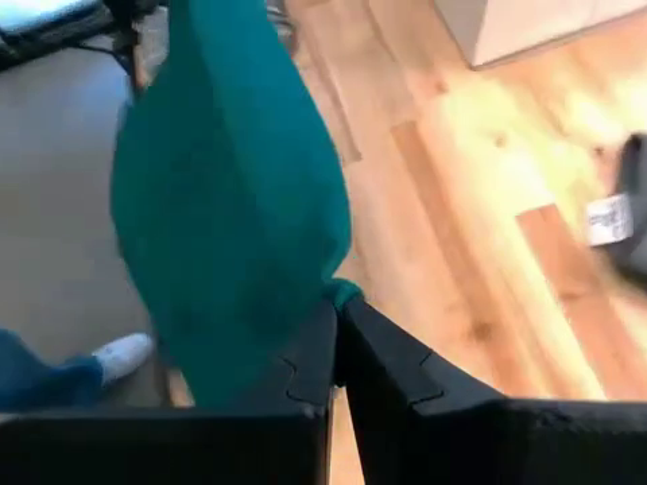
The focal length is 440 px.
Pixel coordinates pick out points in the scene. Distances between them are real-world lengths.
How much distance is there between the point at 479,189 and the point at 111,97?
1687mm

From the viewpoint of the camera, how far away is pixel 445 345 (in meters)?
0.439

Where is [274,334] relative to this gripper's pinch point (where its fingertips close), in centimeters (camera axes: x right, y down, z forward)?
(-2.0, 0.9, 2.4)

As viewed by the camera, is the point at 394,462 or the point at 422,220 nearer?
the point at 394,462

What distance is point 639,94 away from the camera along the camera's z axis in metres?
0.515

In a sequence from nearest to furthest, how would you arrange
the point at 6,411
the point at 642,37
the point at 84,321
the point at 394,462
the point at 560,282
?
the point at 394,462, the point at 560,282, the point at 642,37, the point at 6,411, the point at 84,321

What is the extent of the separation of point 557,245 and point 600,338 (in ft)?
0.320

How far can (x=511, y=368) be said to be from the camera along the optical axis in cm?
42.2

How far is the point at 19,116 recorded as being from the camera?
1767mm

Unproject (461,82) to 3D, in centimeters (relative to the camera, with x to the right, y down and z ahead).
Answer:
(17.3, -20.1, 55.9)

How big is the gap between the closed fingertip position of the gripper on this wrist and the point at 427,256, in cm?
38.4

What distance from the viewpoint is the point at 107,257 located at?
1.422 metres

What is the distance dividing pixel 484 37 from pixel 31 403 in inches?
46.01

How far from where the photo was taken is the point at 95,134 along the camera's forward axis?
1657mm

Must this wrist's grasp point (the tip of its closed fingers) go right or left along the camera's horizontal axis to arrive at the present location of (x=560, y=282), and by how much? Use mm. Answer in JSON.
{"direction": "right", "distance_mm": 231}

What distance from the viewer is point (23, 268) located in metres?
1.456

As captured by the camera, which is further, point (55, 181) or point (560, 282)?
point (55, 181)

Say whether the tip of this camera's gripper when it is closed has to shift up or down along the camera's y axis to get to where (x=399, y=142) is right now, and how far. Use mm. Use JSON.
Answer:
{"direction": "up", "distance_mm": 141}

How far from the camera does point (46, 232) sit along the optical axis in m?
1.502

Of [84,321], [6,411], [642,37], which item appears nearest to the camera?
[642,37]

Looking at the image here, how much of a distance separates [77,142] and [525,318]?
1748 millimetres

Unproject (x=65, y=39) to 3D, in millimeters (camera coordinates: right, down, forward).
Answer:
(-441, -347, 717)

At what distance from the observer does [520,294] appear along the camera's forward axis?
0.447m

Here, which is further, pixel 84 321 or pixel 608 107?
pixel 84 321

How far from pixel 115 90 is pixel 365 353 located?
1974mm

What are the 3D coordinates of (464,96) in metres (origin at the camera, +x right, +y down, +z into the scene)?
(0.174, -0.181, 0.550)

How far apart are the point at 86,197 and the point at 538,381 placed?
1574 millimetres
